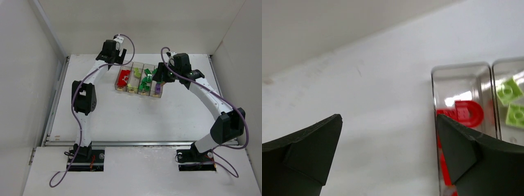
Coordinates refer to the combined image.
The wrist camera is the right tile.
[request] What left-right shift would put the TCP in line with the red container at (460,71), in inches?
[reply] Should be 4.8 inches right.
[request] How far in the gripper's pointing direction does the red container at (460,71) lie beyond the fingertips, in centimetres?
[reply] Roughly 13.1 centimetres.
